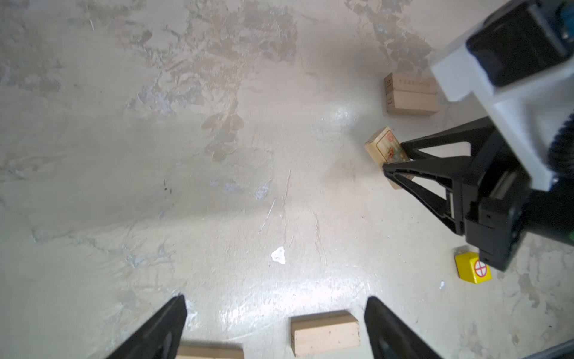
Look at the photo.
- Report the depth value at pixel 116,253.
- It's 7.9 in away.
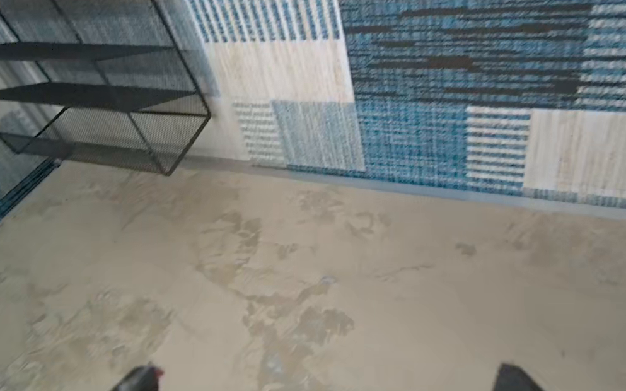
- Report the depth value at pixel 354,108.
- It's 21.9 in away.
